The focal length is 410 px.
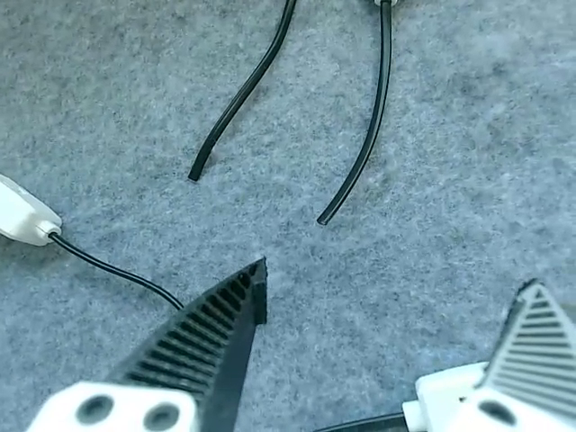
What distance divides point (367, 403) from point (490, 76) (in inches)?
6.31

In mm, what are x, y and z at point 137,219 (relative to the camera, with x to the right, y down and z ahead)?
(-80, 1, 216)

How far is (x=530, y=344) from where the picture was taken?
88 millimetres

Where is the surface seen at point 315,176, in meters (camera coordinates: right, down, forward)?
(0.014, -0.020, 0.201)

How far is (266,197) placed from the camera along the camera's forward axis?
20.4 cm

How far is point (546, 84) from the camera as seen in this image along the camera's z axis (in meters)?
0.19

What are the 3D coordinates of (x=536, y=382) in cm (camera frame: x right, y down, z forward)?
(4.8, 3.2, 7.9)

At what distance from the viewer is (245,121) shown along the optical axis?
8.50 inches

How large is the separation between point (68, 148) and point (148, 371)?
0.19 metres

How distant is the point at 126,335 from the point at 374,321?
0.12 meters

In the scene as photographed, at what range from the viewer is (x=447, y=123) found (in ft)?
0.63

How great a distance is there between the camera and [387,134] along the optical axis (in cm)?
19.8

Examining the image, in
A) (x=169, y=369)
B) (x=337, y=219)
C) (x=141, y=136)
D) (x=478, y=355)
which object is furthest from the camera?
(x=141, y=136)

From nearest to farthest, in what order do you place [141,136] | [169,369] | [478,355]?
[169,369] → [478,355] → [141,136]

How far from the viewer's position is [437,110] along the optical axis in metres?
0.20

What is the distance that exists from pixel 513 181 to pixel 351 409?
12.2 centimetres

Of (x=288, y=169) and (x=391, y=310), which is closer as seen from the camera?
(x=391, y=310)

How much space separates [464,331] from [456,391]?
0.092ft

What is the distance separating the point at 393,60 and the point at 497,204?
87 mm

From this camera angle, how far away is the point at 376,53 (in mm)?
209

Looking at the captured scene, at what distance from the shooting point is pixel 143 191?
0.718 ft

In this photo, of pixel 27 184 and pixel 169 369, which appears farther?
pixel 27 184
